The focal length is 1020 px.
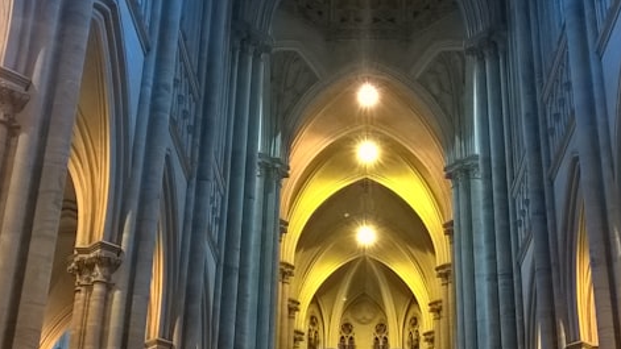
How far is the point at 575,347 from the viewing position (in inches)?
609

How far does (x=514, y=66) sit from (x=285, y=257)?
13706 mm

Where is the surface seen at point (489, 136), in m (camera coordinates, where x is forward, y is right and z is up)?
(23.40, 4.15, 0.88)

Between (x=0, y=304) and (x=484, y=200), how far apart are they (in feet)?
53.5

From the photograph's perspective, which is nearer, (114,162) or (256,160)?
(114,162)

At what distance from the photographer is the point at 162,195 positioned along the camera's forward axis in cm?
1529

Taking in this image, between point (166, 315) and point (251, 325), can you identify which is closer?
point (166, 315)

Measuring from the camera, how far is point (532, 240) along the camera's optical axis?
18.3m

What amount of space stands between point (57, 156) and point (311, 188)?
982 inches

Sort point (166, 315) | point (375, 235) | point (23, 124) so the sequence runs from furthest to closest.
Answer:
point (375, 235) → point (166, 315) → point (23, 124)

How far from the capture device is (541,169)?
1765 centimetres

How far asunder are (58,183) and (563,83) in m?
9.87

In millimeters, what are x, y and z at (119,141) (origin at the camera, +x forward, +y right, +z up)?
(13192, -2439, 416)

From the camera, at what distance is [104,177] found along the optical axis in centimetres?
1304

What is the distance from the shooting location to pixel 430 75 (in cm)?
3034

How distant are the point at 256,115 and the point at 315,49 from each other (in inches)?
238

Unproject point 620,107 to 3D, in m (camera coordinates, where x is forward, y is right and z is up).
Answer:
(13.19, 4.06, 0.88)

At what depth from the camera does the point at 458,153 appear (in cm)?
2913

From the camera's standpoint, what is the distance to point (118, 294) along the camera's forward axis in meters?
12.6

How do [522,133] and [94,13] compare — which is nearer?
[94,13]

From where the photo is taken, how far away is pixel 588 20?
14.6 metres

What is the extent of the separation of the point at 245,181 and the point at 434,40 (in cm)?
884

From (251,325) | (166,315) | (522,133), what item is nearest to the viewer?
(166,315)
